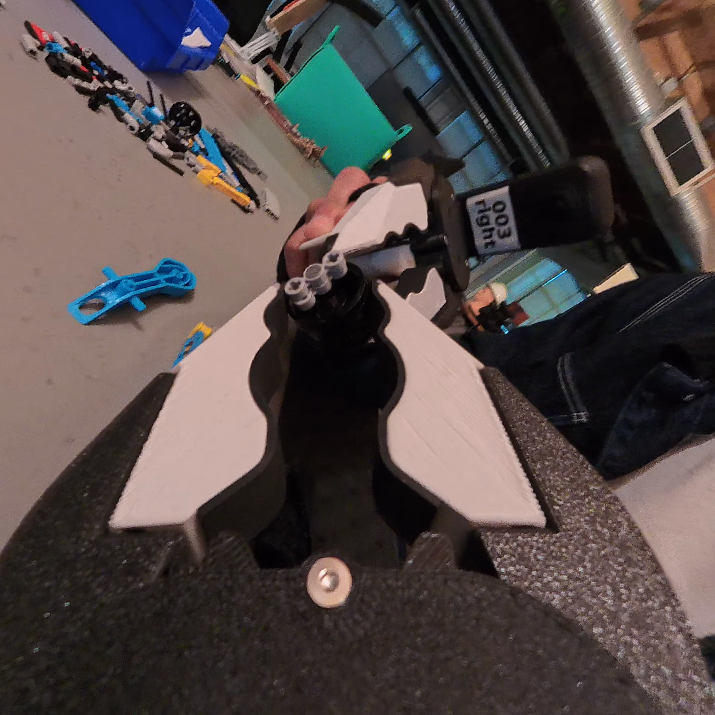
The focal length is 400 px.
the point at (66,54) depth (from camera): 29cm
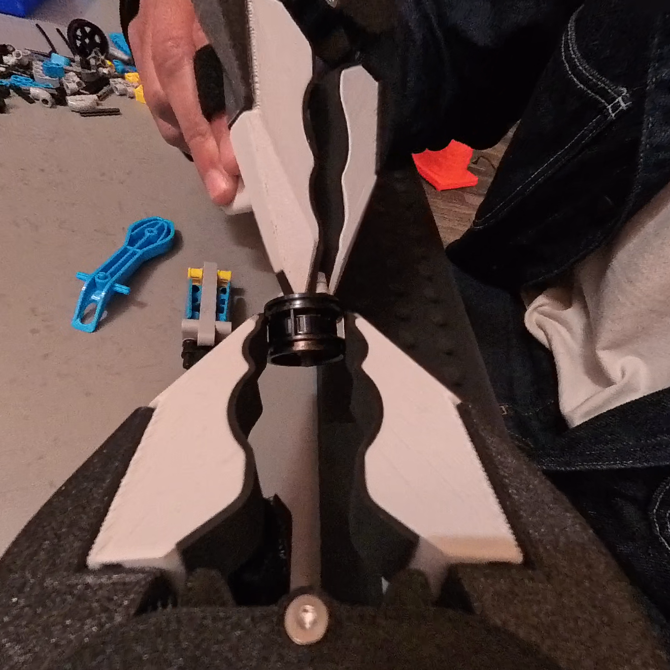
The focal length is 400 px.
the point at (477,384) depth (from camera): 22cm
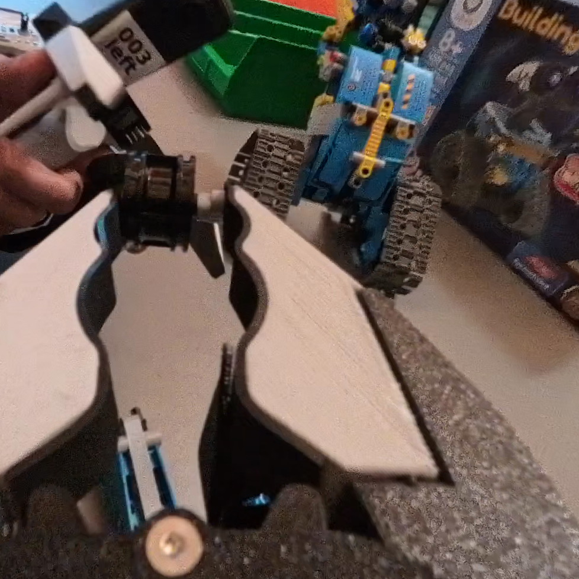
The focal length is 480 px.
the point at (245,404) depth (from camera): 7cm
